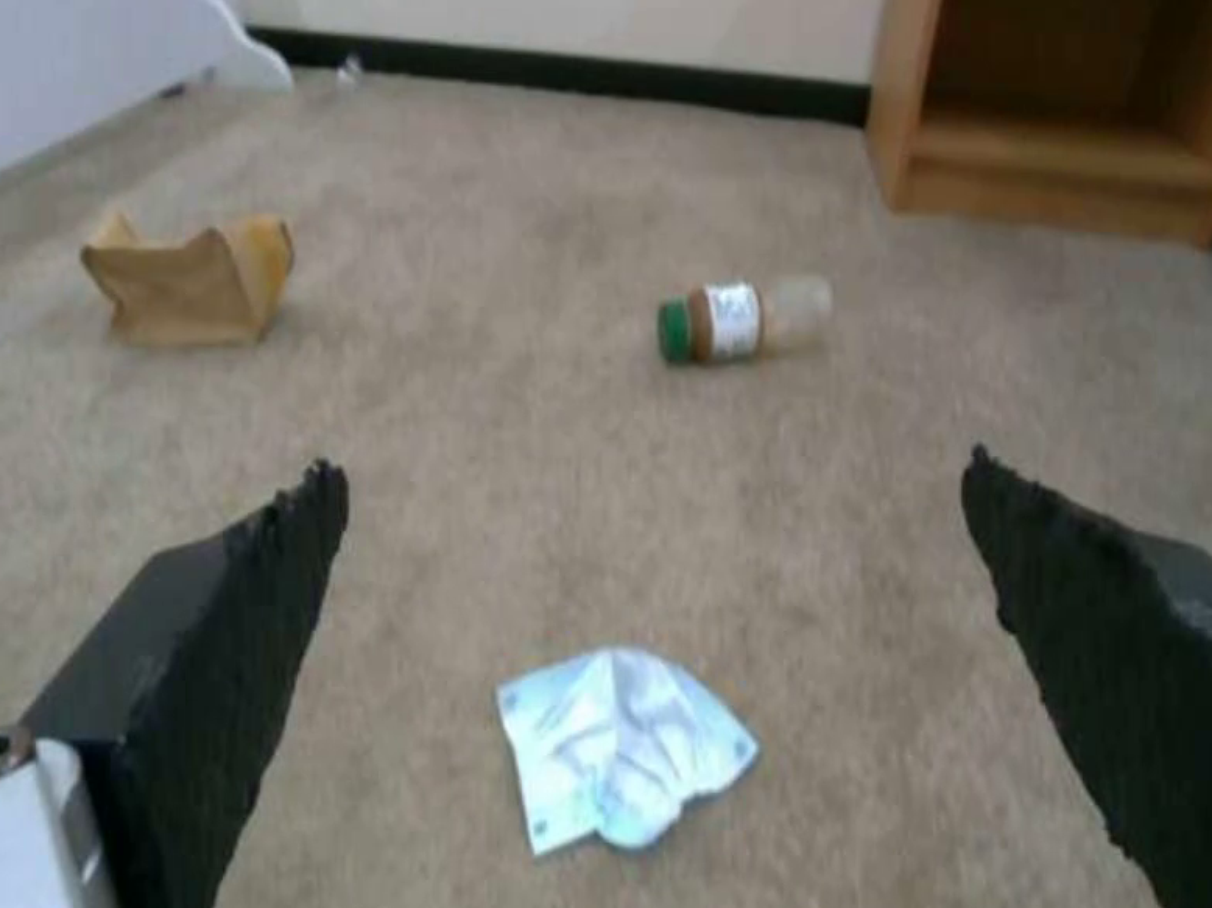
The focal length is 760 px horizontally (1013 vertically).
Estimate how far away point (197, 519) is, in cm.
54.8
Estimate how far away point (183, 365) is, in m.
0.689
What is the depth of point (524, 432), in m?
0.636
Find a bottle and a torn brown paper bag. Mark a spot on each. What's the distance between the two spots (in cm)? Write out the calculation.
Bottle: at (723, 320), depth ≈ 68.7 cm
Torn brown paper bag: at (209, 288), depth ≈ 68.0 cm
Offset in the image plane ≈ 46.4 cm
Depth offset = 68.7 - 68.0 = 0.7 cm
Total distance = sqrt(offset in the image plane^2 + depth offset^2) = sqrt(46.4^2 + 0.7^2) = 46.4 cm
